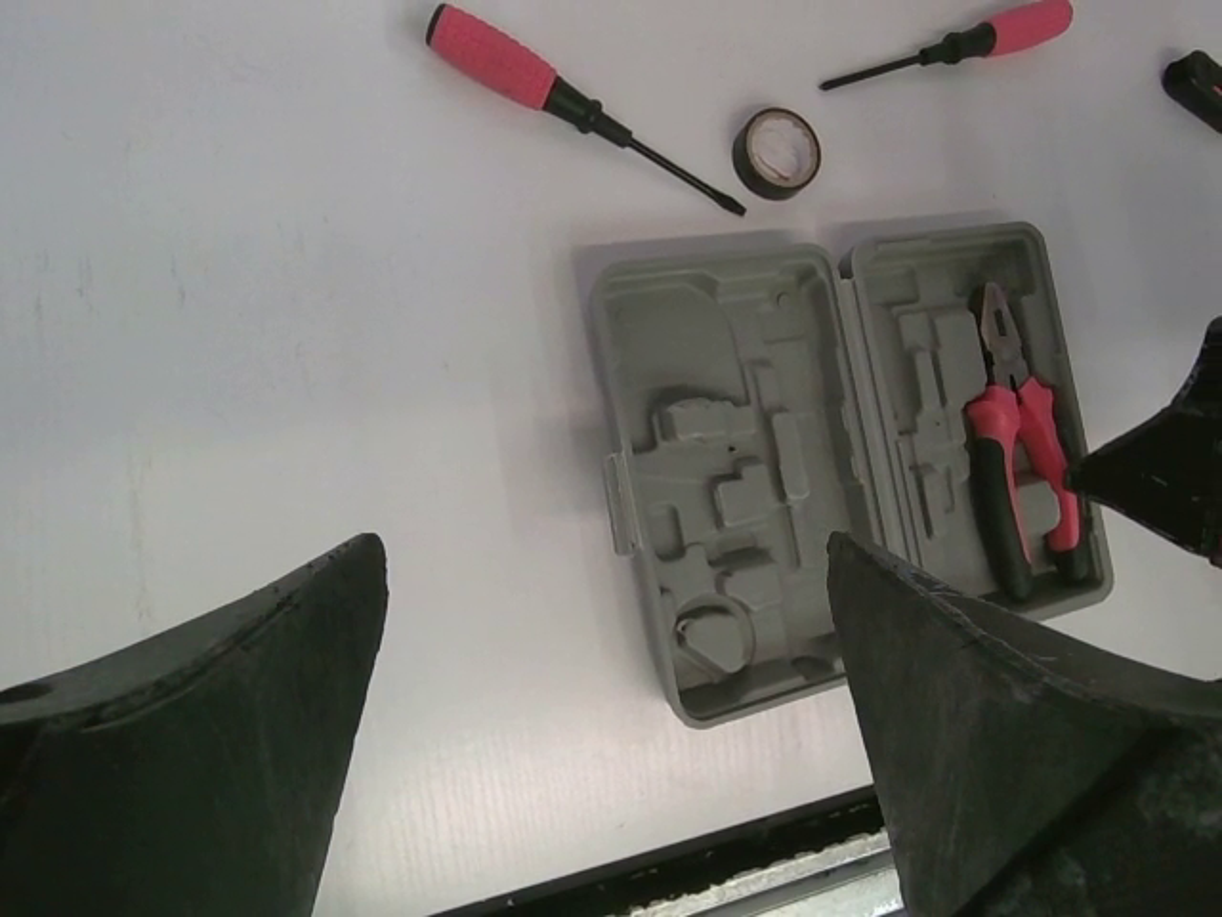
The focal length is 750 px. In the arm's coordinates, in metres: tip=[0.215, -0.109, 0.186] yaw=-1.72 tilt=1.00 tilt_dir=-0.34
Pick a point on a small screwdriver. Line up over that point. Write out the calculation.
Small screwdriver: at (464, 39)
Going straight down, the gripper lands at: (496, 543)
Error right in the picture ≈ -0.018 m
Error up in the picture ≈ 0.210 m
Picture right, in the arm's axes = (cos(yaw), sin(yaw)) = (cos(-1.72), sin(-1.72)) = (-0.149, -0.989)
Picture up, in the arm's axes = (-sin(yaw), cos(yaw)) = (0.989, -0.149)
Move = error right × picture right + error up × picture up = -0.018 × (-0.149, -0.989) + 0.210 × (0.989, -0.149) = (0.210, -0.013) m
Target = tip + move = (0.215, -0.109) + (0.210, -0.013) = (0.425, -0.122) m
Distance to move = √(0.210² + (-0.013)²) = 0.210 m
Already lined up (within 0.02 m)? 0.210 ≥ 0.02, so no
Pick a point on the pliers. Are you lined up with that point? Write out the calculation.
Pliers: at (1016, 409)
Going straight down, the gripper lands at: (496, 543)
Error right in the picture ≈ 0.258 m
Error up in the picture ≈ 0.064 m
Picture right, in the arm's axes = (cos(yaw), sin(yaw)) = (cos(-1.72), sin(-1.72)) = (-0.149, -0.989)
Picture up, in the arm's axes = (-sin(yaw), cos(yaw)) = (0.989, -0.149)
Move = error right × picture right + error up × picture up = 0.258 × (-0.149, -0.989) + 0.064 × (0.989, -0.149) = (0.025, -0.265) m
Target = tip + move = (0.215, -0.109) + (0.025, -0.265) = (0.240, -0.374) m
Distance to move = √(0.025² + (-0.265)²) = 0.266 m
Lined up (within 0.02 m)? 0.266 ≥ 0.02, so no
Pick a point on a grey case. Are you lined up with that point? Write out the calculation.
Grey case: at (791, 392)
Going straight down, the gripper lands at: (496, 543)
Error right in the picture ≈ 0.136 m
Error up in the picture ≈ 0.069 m
Picture right, in the arm's axes = (cos(yaw), sin(yaw)) = (cos(-1.72), sin(-1.72)) = (-0.149, -0.989)
Picture up, in the arm's axes = (-sin(yaw), cos(yaw)) = (0.989, -0.149)
Move = error right × picture right + error up × picture up = 0.136 × (-0.149, -0.989) + 0.069 × (0.989, -0.149) = (0.048, -0.145) m
Target = tip + move = (0.215, -0.109) + (0.048, -0.145) = (0.263, -0.254) m
Distance to move = √(0.048² + (-0.145)²) = 0.153 m
Lined up (within 0.02 m)? 0.153 ≥ 0.02, so no
